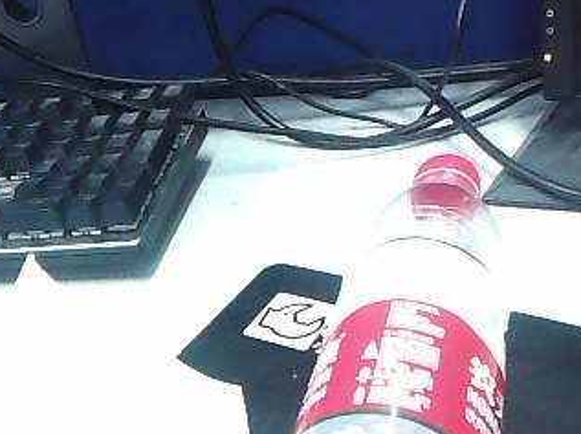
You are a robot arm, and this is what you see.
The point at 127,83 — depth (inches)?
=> 20.4 inches
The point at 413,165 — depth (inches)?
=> 18.8 inches
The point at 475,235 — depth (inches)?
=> 12.6 inches
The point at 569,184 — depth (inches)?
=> 16.5 inches
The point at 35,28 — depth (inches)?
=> 21.9 inches
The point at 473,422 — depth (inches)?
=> 9.4 inches
